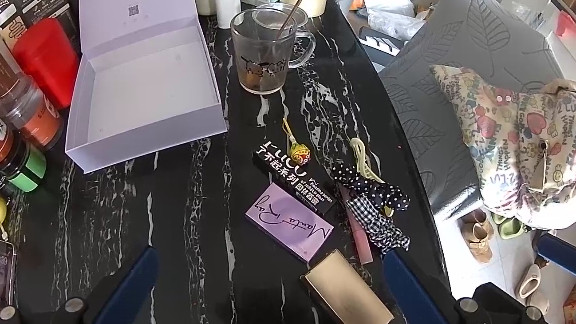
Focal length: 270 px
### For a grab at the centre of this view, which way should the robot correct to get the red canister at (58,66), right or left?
left

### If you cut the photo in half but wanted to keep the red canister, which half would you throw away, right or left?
right

